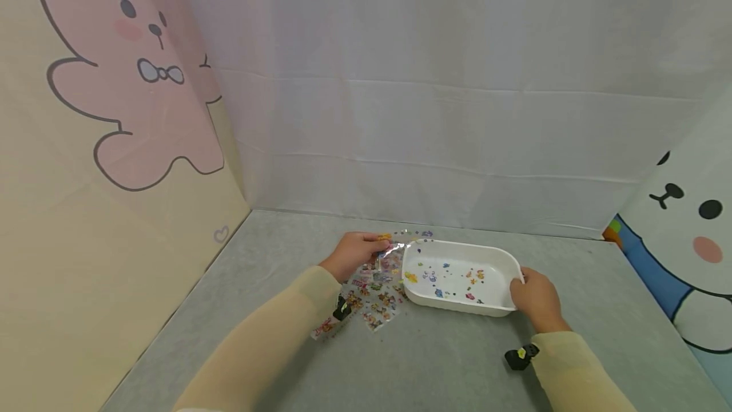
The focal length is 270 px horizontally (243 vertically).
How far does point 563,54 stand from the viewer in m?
0.458

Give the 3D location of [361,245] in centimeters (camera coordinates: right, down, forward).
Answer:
(-1.2, 8.2, 50.4)

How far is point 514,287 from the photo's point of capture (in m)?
0.516

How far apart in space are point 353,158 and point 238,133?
1.009 ft

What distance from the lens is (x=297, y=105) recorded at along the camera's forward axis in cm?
58.1

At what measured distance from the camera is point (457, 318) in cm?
55.1

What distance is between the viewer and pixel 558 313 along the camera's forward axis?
1.524ft

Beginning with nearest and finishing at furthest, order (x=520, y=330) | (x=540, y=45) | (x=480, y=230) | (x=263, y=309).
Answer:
(x=263, y=309) → (x=540, y=45) → (x=520, y=330) → (x=480, y=230)

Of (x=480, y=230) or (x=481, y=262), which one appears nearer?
(x=481, y=262)

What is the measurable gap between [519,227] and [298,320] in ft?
1.956

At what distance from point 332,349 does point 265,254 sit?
31.0cm

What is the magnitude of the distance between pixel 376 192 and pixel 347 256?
27.0 centimetres

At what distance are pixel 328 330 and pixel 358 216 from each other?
1.123 feet

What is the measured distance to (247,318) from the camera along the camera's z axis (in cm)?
37.5

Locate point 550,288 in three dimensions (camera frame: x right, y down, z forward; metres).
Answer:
(0.336, 0.168, 0.500)

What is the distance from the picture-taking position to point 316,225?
2.501 ft

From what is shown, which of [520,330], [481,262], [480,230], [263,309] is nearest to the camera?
[263,309]

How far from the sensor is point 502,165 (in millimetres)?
589

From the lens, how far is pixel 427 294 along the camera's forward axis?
0.590m

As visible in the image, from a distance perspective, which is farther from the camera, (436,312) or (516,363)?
(436,312)

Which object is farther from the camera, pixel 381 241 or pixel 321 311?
pixel 381 241

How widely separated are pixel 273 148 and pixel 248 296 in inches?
15.15

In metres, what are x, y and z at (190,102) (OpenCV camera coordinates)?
(-0.364, -0.235, 0.561)
